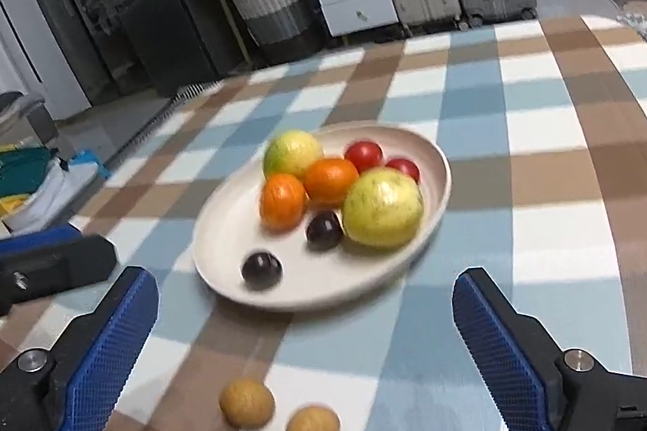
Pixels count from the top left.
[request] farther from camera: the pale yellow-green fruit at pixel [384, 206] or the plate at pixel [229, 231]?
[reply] The plate
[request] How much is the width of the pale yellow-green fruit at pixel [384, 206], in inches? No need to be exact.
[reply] ~2 in
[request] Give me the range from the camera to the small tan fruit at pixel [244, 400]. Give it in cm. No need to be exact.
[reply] ~19 cm
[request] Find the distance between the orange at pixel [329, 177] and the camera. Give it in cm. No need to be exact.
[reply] ~31 cm
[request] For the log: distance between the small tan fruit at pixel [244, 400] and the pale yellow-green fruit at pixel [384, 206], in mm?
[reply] ~134 mm
